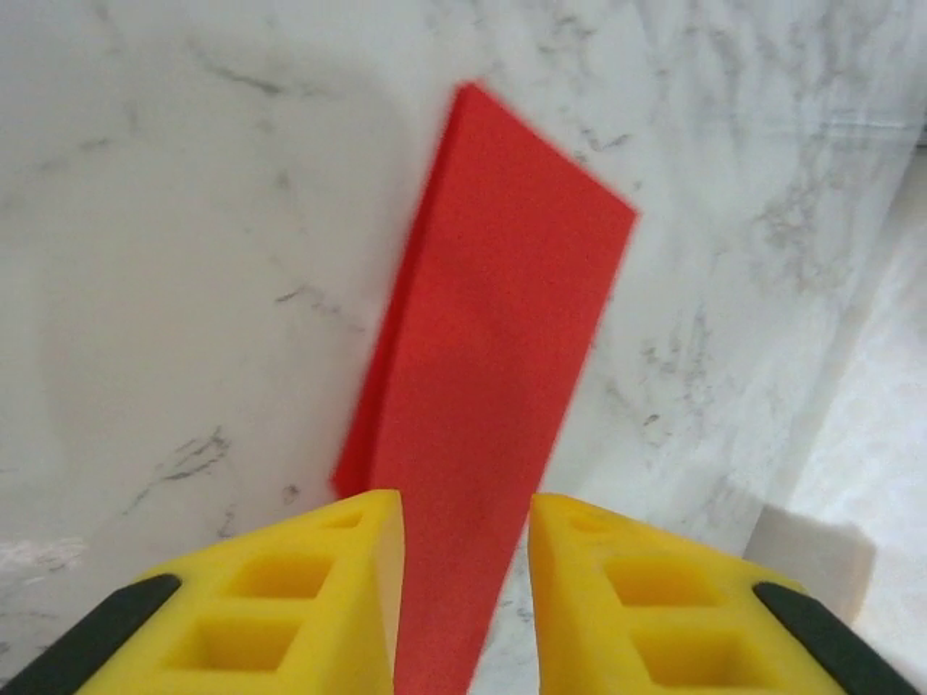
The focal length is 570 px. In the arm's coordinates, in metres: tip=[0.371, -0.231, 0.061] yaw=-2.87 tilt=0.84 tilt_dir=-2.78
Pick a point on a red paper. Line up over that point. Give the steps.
Red paper: at (516, 242)
Where the gripper would land: (300, 410)
Gap right in the image ≈ 0.071 m
Gap up in the image ≈ 0.025 m
Image right, in the arm's axes = (cos(yaw), sin(yaw)) = (cos(-2.87), sin(-2.87)) = (-0.963, -0.268)
Image up, in the arm's axes = (-sin(yaw), cos(yaw)) = (0.268, -0.963)
Move = gap right * image right + gap up * image up = 0.071 * (-0.963, -0.268) + 0.025 * (0.268, -0.963) = (-0.062, -0.043) m
New position = tip + move = (0.371, -0.231) + (-0.062, -0.043) = (0.309, -0.274) m
Distance to move = sqrt((-0.062)^2 + (-0.043)^2) = 0.075 m
Already lined up (within 0.02 m)? 0.075 >= 0.02, so no
